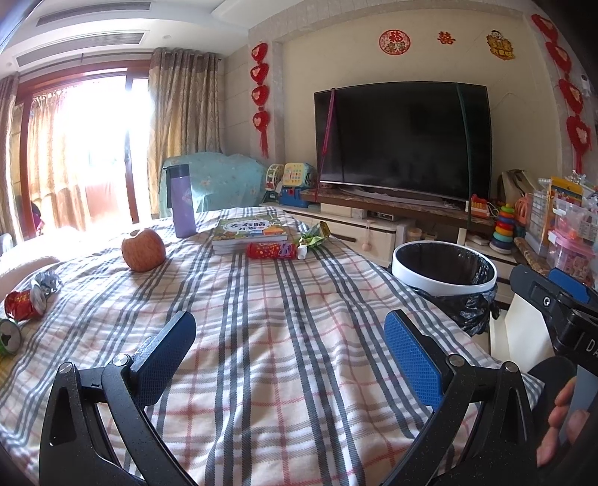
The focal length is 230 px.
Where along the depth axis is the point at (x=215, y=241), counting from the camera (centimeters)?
Approx. 45.7cm.
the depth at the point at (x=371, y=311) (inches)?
Approx. 10.4in.
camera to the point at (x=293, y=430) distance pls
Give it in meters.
Approx. 0.130m.
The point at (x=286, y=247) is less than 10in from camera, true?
No.
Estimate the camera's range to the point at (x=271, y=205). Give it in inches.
Approx. 74.4in.
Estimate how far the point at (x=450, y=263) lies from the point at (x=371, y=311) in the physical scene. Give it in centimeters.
Approx. 27.8cm.
